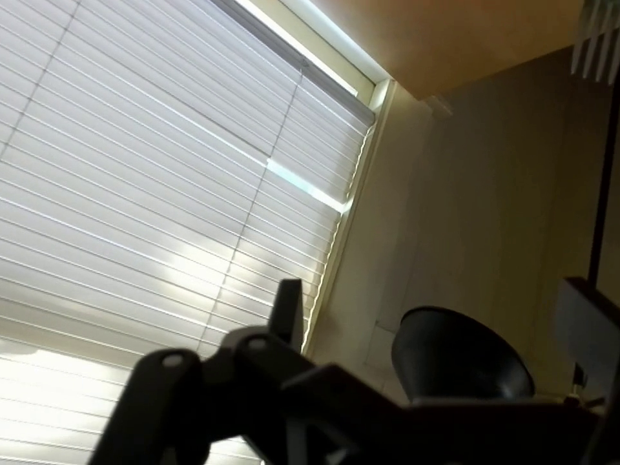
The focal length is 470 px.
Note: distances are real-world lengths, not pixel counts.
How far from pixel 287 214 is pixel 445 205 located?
399 mm

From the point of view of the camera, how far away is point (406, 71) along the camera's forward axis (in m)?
0.875

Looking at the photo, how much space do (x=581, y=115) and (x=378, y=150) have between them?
809mm

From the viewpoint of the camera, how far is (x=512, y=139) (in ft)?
3.841

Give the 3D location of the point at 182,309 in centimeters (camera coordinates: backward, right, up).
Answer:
(-69.3, -18.2, -11.1)

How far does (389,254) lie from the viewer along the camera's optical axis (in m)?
0.918

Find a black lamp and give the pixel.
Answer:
(456,361)

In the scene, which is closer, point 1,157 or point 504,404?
point 504,404

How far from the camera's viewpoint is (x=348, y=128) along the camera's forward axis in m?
0.909

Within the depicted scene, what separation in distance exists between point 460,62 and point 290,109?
30.5 cm

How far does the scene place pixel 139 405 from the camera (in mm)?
95

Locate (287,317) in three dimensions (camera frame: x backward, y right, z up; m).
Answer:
(-0.129, -0.006, -0.023)

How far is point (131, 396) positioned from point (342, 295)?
756 mm

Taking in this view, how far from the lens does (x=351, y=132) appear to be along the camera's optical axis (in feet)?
2.986

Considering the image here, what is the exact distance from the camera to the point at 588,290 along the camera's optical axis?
137 millimetres

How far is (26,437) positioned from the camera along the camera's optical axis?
575 millimetres

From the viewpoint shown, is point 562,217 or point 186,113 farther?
point 562,217

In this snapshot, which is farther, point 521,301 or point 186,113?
point 521,301
